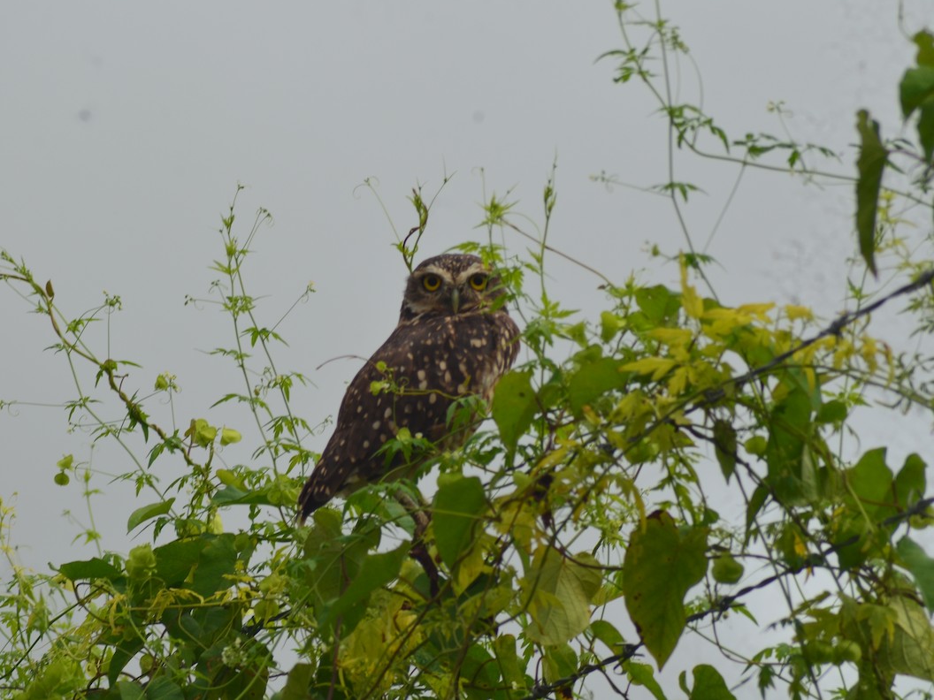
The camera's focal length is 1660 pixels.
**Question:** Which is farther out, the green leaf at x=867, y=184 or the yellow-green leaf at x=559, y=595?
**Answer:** The yellow-green leaf.

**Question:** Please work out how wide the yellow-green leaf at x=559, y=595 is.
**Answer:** 0.051 m.

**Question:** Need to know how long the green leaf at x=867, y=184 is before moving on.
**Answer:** 0.098 m.

